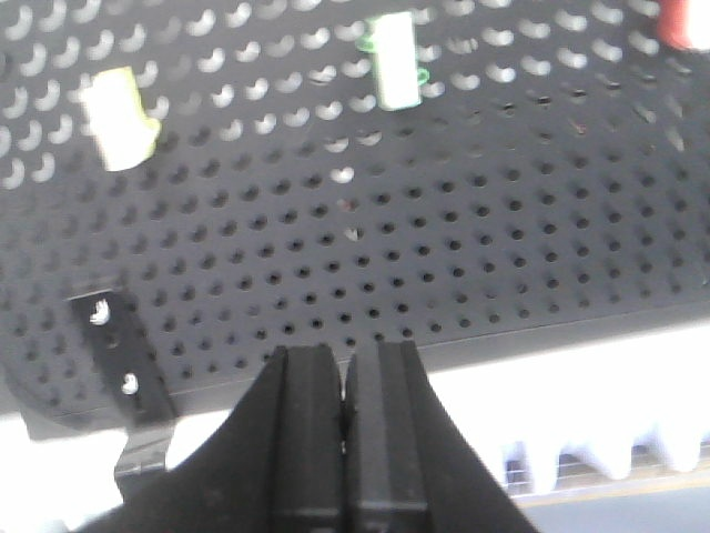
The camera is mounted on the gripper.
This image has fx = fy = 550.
How far into the scene is pixel (301, 68), counting from the camera?
1. 0.249 m 2. 0.144 m
1
How far into the scene is pixel (333, 98), counting from the camera?
1. 0.161 m 2. 0.253 m 3. 0.066 m 4. 0.103 m
2
How far into the scene is pixel (169, 379), counting from the camera?
1. 0.309 m 2. 0.522 m
1
